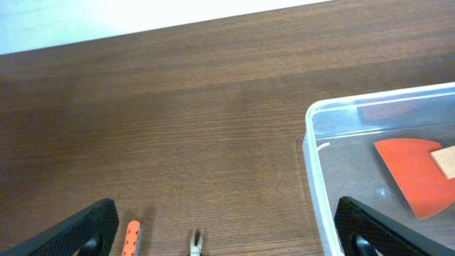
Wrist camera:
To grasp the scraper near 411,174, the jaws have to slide right.
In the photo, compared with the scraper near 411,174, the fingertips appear lower.
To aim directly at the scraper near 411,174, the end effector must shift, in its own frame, down.
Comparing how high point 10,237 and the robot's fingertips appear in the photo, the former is lower.
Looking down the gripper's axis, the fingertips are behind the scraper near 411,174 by 0.164 m.
